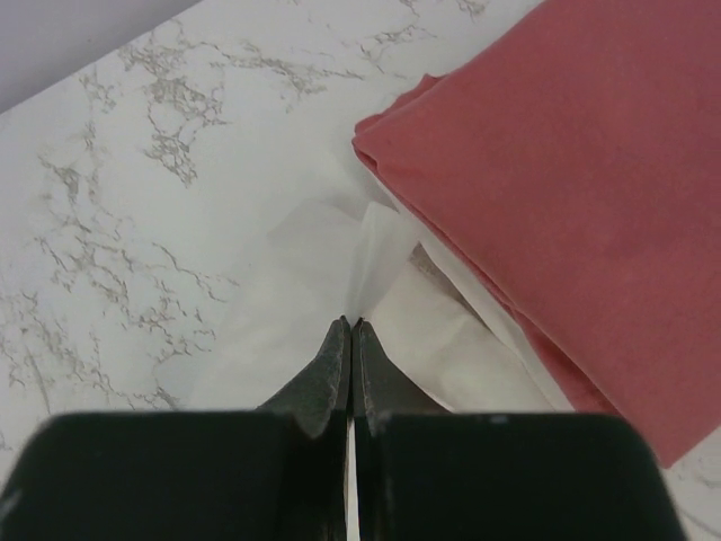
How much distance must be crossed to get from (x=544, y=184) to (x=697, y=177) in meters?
0.067

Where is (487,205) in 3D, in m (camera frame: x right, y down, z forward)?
(0.061, -0.031, 0.210)

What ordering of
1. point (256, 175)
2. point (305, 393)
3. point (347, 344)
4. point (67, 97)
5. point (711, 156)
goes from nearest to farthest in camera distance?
point (305, 393)
point (347, 344)
point (711, 156)
point (256, 175)
point (67, 97)

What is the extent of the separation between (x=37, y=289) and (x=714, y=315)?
39.3 centimetres

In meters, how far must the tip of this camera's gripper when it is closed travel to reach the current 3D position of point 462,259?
0.083

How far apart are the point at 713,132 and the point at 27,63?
44.6 centimetres

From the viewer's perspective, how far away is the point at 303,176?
0.989 feet

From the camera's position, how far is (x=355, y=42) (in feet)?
1.049

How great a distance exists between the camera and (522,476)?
0.031 meters

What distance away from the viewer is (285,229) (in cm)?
29.3

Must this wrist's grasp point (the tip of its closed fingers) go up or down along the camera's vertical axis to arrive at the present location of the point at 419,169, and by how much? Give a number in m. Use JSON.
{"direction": "up", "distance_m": 0.072}

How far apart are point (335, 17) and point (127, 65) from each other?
165mm

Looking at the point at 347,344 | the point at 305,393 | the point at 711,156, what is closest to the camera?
the point at 305,393

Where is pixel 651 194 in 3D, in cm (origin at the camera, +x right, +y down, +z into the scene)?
(13.4, -3.5, 19.9)

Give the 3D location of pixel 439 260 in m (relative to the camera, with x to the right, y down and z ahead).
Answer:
(0.044, -0.006, 0.240)

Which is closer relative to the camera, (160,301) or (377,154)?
(377,154)

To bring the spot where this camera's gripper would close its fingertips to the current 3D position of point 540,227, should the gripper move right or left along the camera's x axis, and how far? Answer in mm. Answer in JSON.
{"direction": "right", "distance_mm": 86}

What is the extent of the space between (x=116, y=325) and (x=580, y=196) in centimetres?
29.0

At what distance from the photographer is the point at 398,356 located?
268 mm

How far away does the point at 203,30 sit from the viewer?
33.8 cm

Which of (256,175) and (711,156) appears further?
(256,175)

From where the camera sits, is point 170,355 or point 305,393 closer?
point 305,393

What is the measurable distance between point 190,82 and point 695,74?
32.0 cm

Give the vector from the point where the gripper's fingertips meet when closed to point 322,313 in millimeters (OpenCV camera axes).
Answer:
(-20, 5, 123)

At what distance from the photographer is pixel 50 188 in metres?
0.324

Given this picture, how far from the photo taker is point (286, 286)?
0.924ft

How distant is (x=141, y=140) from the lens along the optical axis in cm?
32.3
